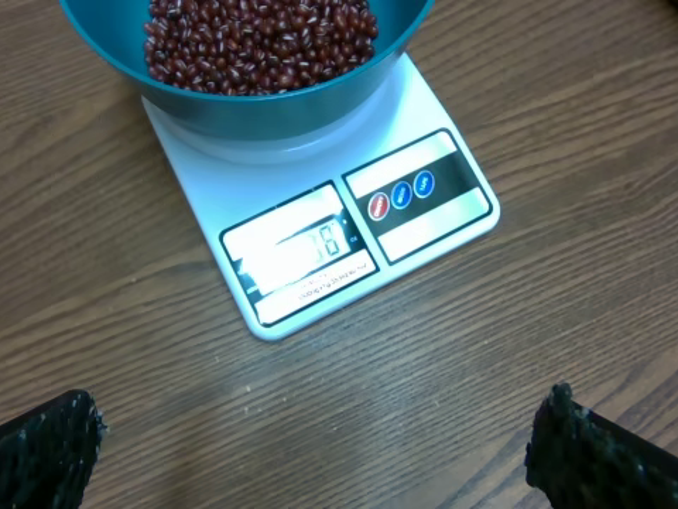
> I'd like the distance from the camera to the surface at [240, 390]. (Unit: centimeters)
23.7
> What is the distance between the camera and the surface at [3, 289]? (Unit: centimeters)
24.7
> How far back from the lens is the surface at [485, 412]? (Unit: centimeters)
24.0
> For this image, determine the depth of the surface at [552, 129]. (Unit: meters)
0.290
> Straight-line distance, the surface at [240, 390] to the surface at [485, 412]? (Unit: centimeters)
12.7
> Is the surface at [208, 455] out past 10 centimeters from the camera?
yes
